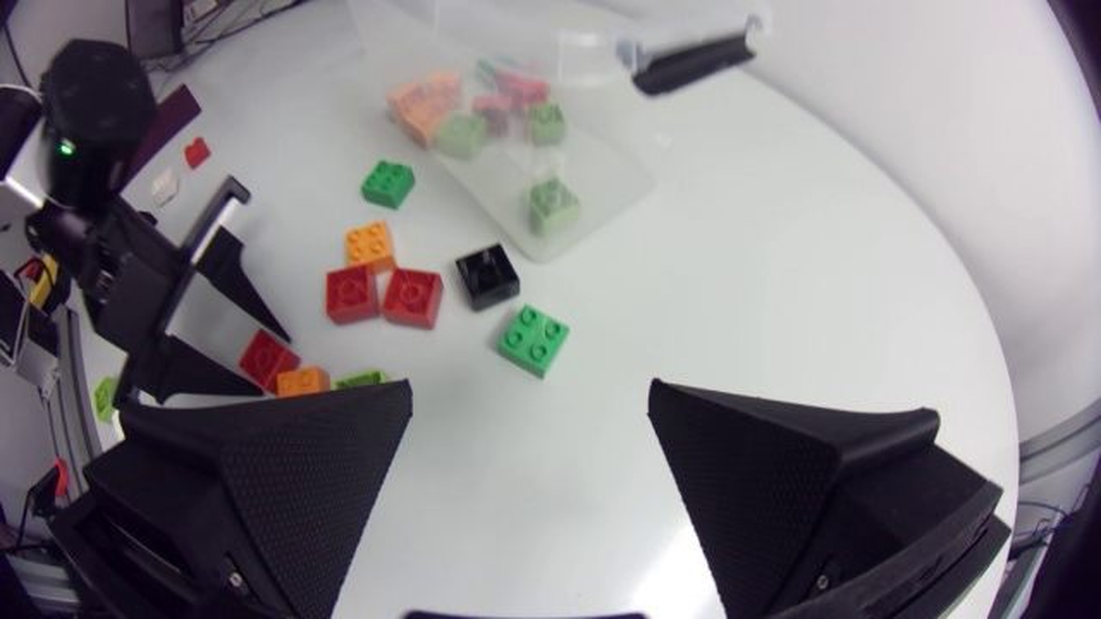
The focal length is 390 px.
Question: How wide is the green brick located at (535, 337) where the fingers would close on it? Answer in inches. Leave out the unit.
Answer: 1.3

Question: Find the depth of the black brick located at (487, 272). Answer in inches. Leave out the unit.
Answer: 9.8

Question: I want to know how far the black brick located at (487, 272) is from the green brick located at (535, 337). Answer in inches. Leave out the unit.
Answer: 2.1

